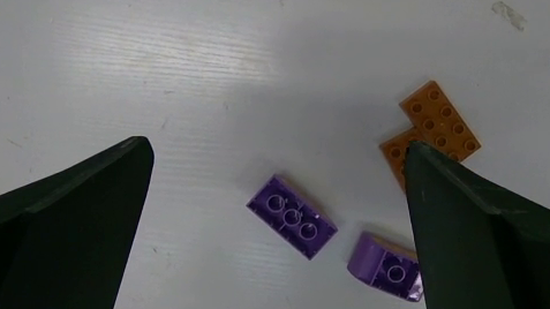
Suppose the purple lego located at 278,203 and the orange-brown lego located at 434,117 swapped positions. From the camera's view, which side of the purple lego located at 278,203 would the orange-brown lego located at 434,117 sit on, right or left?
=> left
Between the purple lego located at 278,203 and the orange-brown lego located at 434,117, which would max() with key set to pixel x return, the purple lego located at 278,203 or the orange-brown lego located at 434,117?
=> the orange-brown lego
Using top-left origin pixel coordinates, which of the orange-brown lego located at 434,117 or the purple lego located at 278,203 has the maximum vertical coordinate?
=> the purple lego
